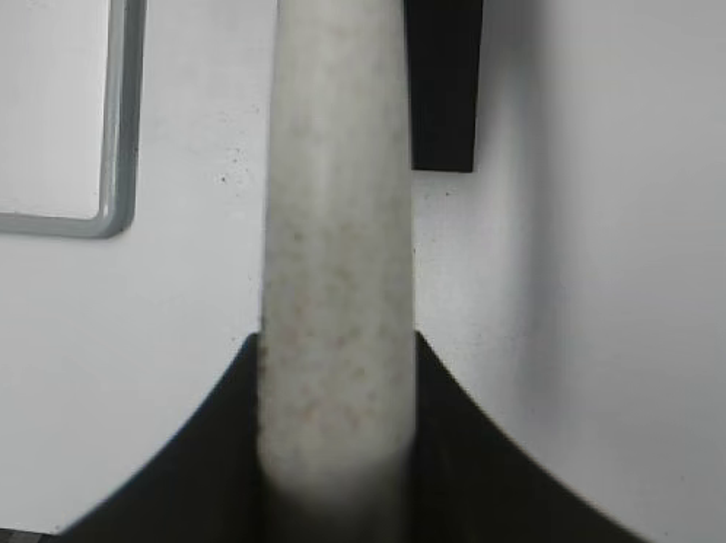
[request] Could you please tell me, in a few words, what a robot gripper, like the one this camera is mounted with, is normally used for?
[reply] Grasping and holding objects
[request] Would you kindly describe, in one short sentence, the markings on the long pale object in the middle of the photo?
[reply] It is dotted with small, blurry brownish speckles.
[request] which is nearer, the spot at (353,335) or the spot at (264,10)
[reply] the spot at (353,335)
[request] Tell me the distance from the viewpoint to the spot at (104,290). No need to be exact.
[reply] 29 cm
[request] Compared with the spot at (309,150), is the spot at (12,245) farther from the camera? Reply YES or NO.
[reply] YES
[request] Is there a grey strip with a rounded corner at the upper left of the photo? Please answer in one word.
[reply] Yes
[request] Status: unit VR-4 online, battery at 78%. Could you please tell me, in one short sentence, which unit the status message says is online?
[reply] The unit that is online is VR-4.
